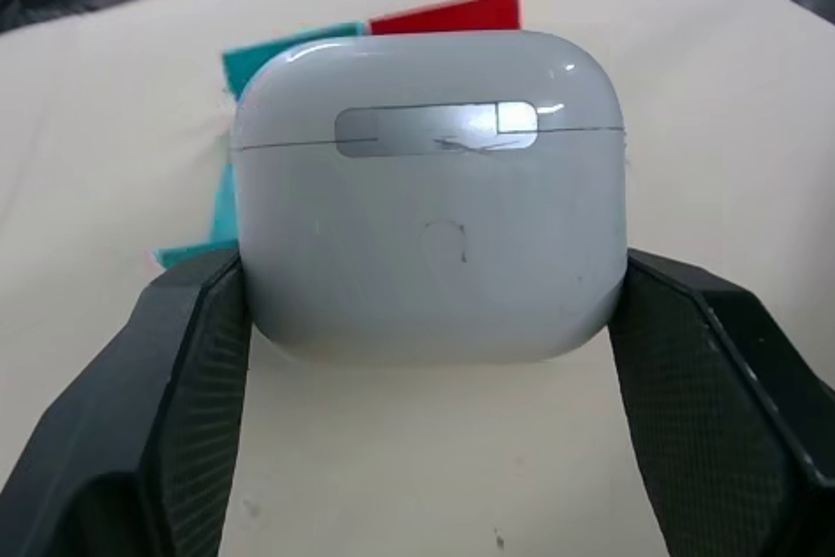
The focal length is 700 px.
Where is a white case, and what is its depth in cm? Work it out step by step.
Location: (427, 194)
Edge pixels: (236, 201), (623, 194)
Size in the image = √((623 − 236)² + (201 − 194)²) = 387 px
Physical size ≈ 5.2 cm
Distance = focal length × physical size ÷ size in the image = 700 × 5.2 ÷ 387 = 9.4 cm
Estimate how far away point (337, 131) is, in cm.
8.8
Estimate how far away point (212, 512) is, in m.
0.073
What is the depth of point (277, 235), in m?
0.091
